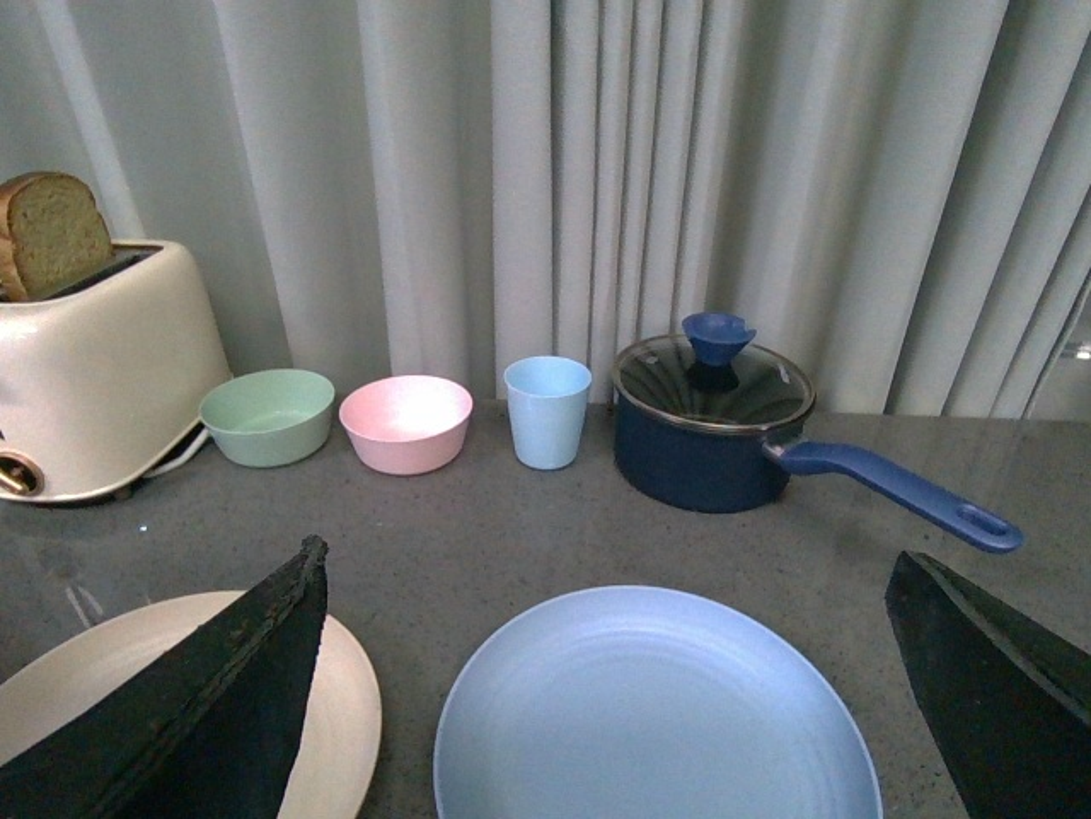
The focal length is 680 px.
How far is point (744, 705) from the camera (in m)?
0.393
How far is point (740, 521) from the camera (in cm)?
54.7
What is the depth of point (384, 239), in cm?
62.2
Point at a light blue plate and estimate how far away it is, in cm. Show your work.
Position in the image: (619, 700)
Edges: (445, 702), (842, 702)
Apparent size = 842 - 445 = 397 px
Physical size ~ 21.8 cm
Distance from the camera = focal length * physical size / apparent size = 680 * 21.8 / 397 = 37.3 cm
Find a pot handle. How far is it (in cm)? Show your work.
Position in the image: (952, 512)
Edges: (777, 440), (1022, 539)
Apparent size = sqrt((1022 - 777)**2 + (539 - 440)**2) = 264 px
Physical size ~ 17.4 cm
Distance from the camera = focal length * physical size / apparent size = 680 * 17.4 / 264 = 44.8 cm
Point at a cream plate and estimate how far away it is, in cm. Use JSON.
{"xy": [65, 681], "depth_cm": 37.8}
